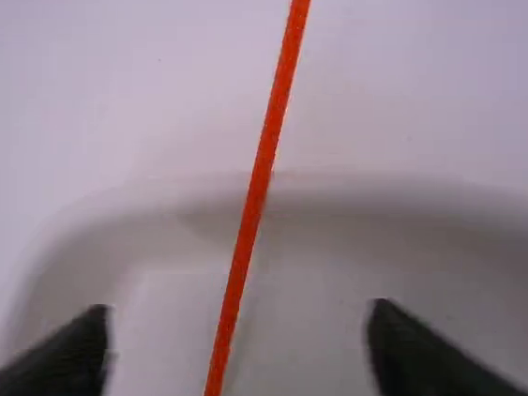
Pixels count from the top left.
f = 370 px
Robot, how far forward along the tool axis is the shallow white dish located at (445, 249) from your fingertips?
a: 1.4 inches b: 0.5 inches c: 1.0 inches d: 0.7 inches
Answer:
a
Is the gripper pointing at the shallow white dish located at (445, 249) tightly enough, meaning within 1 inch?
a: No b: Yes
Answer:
a
